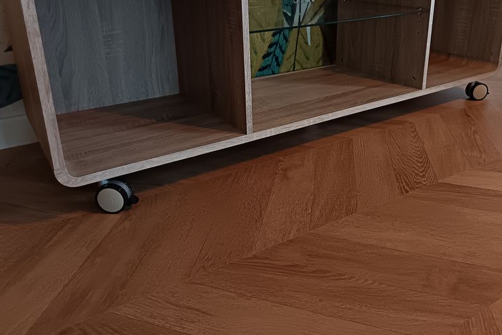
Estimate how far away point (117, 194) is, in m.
0.886
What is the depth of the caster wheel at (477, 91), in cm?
157.7
